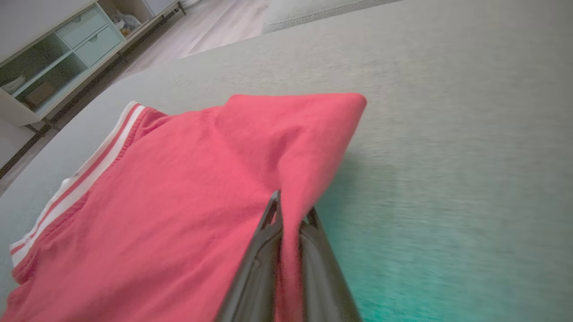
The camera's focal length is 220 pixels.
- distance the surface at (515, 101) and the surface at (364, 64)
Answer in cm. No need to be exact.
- 11 centimetres.
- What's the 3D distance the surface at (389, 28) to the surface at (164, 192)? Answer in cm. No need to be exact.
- 25 centimetres.
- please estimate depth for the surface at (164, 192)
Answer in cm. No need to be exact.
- 15 centimetres.
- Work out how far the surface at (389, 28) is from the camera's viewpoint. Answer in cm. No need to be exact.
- 21 centimetres.
